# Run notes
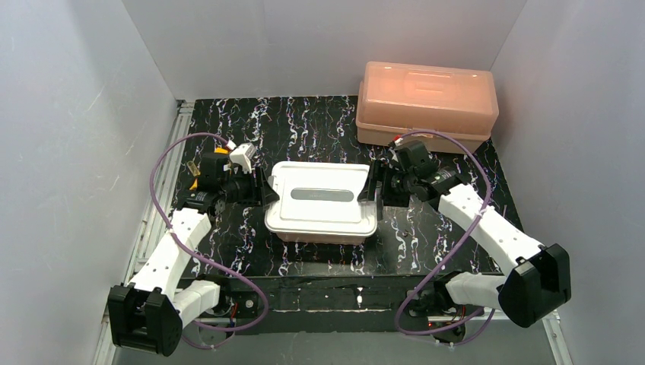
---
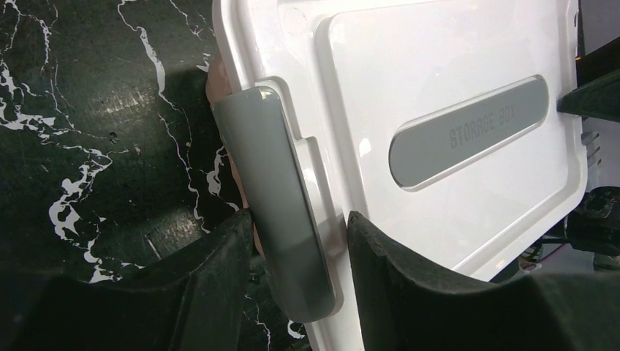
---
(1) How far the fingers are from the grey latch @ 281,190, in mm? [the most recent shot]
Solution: 30
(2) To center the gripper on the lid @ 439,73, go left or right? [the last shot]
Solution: right
